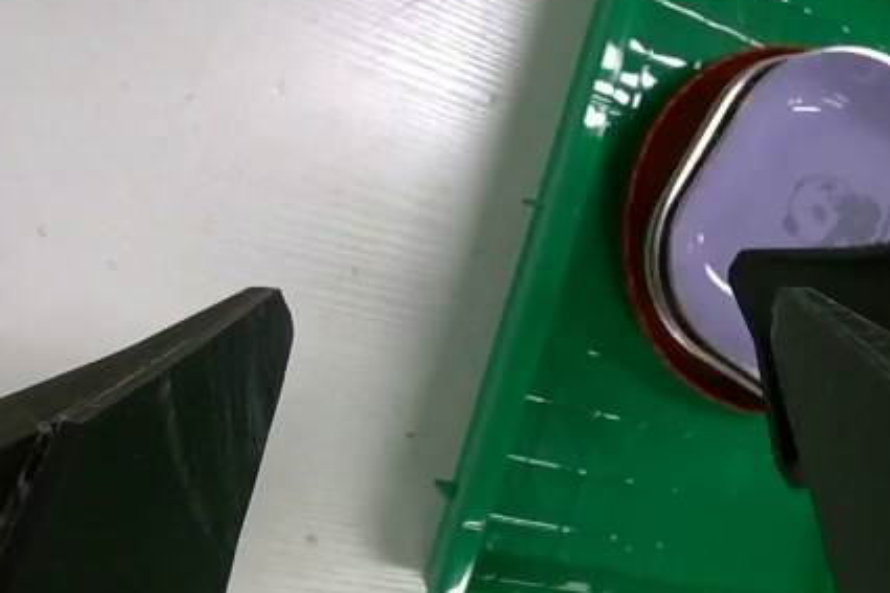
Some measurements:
the green dish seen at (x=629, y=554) sideways distance from gripper:
right 4 centimeters
the green dish along-axis offset from the jaw tips:
4 centimeters
